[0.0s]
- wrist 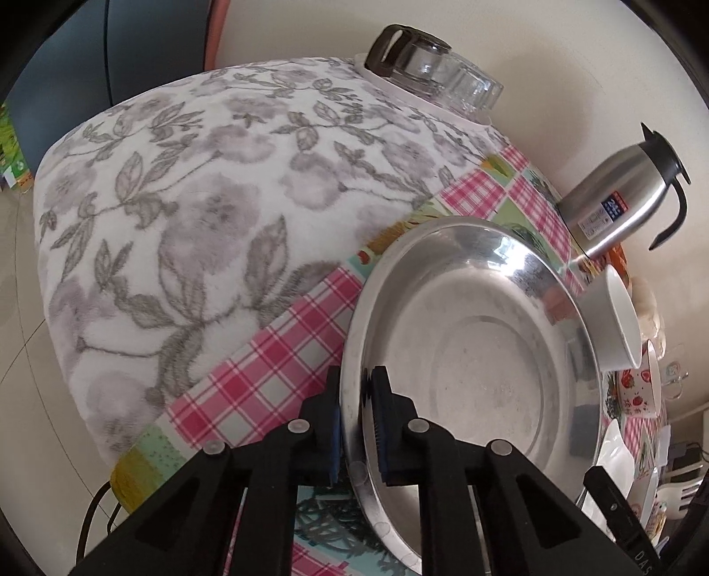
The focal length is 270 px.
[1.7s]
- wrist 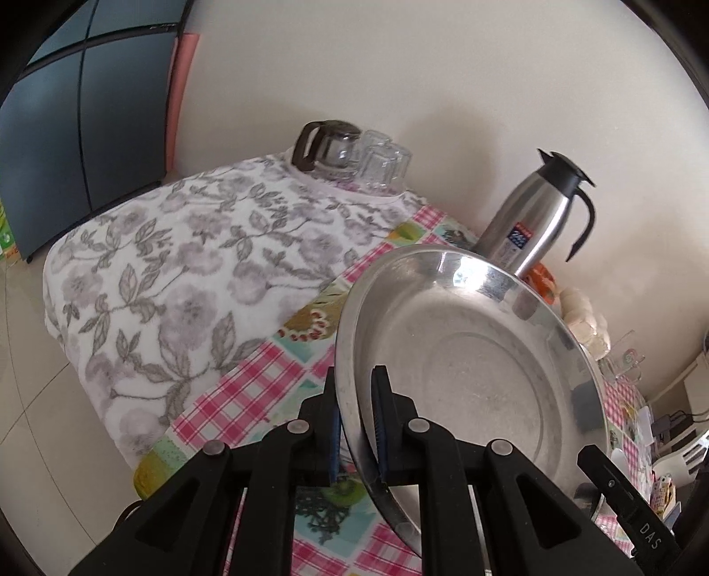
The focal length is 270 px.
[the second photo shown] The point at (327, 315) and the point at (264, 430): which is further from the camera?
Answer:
The point at (327, 315).
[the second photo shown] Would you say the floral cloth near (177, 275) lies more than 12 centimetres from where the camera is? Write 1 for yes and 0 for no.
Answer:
1
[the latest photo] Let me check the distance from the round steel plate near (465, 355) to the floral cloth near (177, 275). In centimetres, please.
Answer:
About 29.1 centimetres.
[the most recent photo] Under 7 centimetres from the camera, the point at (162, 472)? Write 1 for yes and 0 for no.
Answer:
0
